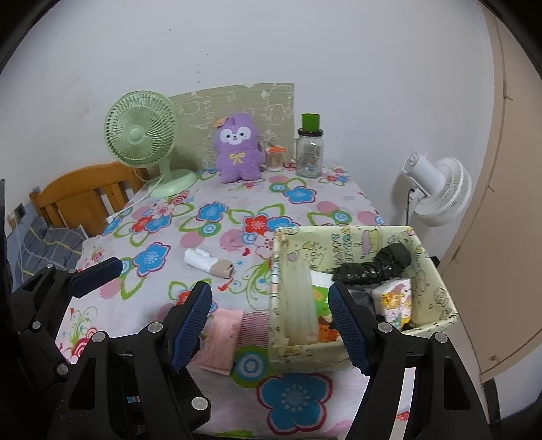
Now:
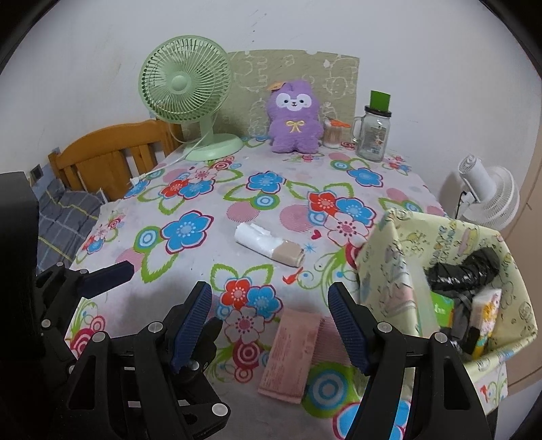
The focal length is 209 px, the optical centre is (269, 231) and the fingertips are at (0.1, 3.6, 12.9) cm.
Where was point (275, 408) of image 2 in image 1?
[212, 379]
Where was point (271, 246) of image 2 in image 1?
[209, 264]
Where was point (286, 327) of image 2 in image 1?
[217, 321]
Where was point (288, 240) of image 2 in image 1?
[223, 258]
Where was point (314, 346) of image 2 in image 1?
[238, 333]
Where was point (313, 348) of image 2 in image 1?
[237, 334]
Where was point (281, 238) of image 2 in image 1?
[217, 258]
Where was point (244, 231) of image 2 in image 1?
[190, 254]
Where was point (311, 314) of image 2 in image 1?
[236, 311]
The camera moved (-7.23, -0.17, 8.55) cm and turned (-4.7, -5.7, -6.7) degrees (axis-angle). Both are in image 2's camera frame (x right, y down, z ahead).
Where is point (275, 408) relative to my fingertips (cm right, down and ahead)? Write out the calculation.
Same point in image 1: (212, 379)
Lens distortion: too large to triangulate
Estimated depth: about 13.5 cm
Right of the camera: about 0.5 cm
Down from the camera: about 15.6 cm
From the fingertips = (right, down, depth) - fingertips = (0.5, 15.6, 13.5) - (0.1, 3.6, 12.9) = (0.4, 12.0, 0.6) cm
Is that point where the fingertips would close? no
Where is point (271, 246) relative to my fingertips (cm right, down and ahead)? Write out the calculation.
Same point in image 1: (209, 264)
Lens distortion: too large to triangulate
Estimated depth: about 25.8 cm
Right of the camera = (x - centre x) * depth / focal length = (271 - 269) * 25.8 / 209 = 0.2 cm
Down from the camera = (y - centre y) * depth / focal length = (246 - 231) * 25.8 / 209 = 1.9 cm
From the fingertips = (right, down, depth) - fingertips = (0.2, 1.9, 25.8) - (0.1, 3.6, 12.9) = (0.1, -1.7, 12.9) cm
Is that point where the fingertips would close? no
